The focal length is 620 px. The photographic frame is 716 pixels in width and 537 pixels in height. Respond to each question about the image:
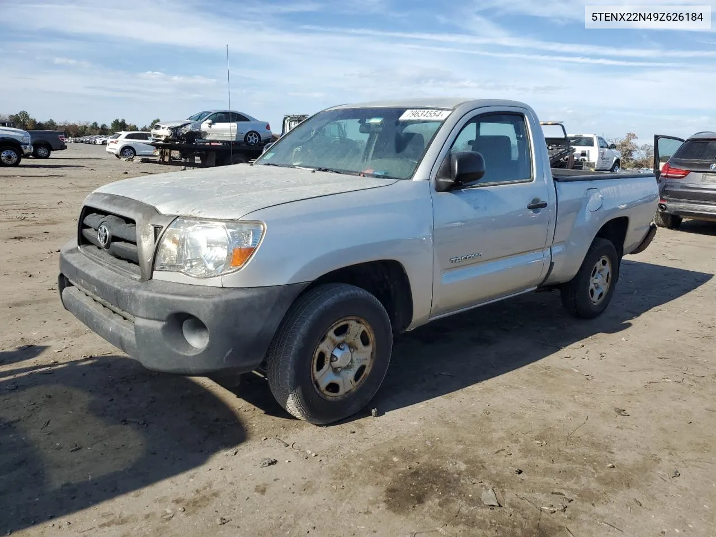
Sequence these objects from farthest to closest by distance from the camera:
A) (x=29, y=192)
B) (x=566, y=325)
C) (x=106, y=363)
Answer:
(x=29, y=192), (x=566, y=325), (x=106, y=363)

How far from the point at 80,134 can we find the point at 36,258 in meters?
81.0

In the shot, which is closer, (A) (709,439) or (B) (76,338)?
(A) (709,439)

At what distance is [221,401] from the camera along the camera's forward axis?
3.78 m

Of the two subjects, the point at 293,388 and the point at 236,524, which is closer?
the point at 236,524

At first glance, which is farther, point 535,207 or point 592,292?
point 592,292

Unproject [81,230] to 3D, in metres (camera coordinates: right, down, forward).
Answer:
(-1.76, -0.24, 3.93)

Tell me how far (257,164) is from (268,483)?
2602mm

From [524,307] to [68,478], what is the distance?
175 inches

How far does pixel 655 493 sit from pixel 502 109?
280 centimetres

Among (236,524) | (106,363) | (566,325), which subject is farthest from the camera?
(566,325)

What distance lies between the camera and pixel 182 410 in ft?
11.9

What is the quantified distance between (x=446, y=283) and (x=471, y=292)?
319 millimetres

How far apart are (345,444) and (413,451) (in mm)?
366

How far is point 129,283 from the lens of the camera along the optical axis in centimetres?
321

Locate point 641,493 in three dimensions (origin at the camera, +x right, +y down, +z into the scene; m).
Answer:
(1.35, 1.07, 2.94)

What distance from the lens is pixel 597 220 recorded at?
531 cm

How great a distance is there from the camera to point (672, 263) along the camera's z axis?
853 cm

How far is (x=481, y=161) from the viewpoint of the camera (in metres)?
3.82

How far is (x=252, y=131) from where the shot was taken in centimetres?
2277

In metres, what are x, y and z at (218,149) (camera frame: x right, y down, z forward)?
(-3.78, -3.23, 16.66)

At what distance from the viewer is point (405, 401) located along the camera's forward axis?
152 inches

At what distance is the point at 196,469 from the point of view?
119 inches
